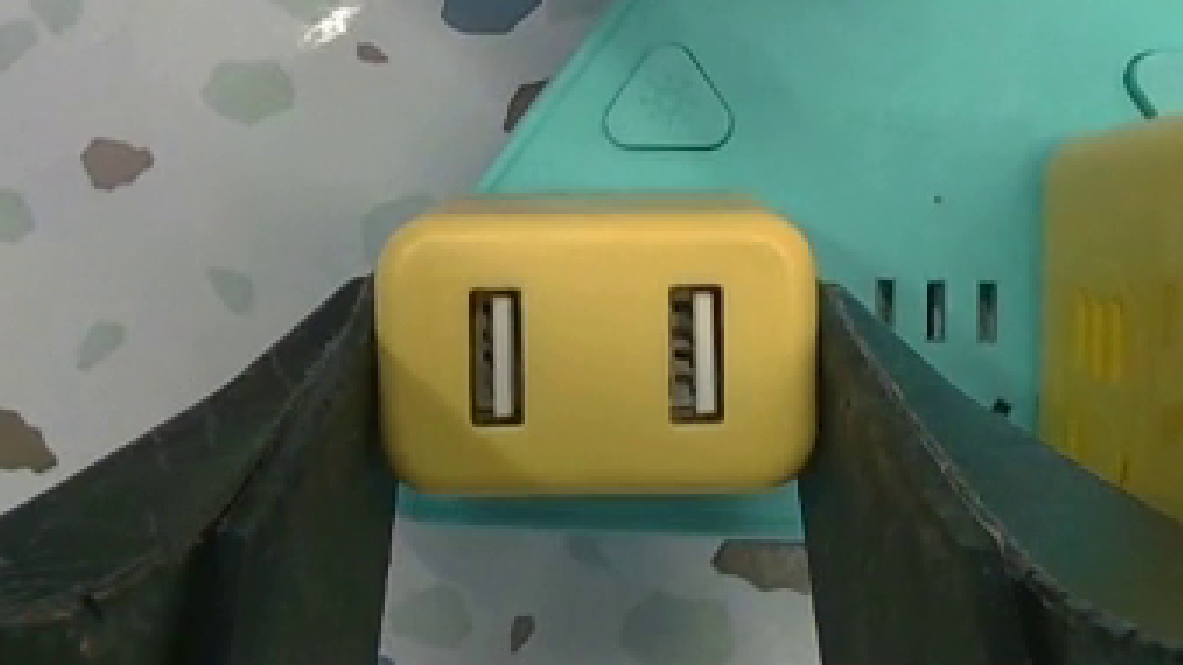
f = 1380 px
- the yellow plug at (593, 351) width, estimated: 2.8 centimeters.
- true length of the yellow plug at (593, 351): 4.1 centimeters.
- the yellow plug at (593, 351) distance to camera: 12.9 centimeters.
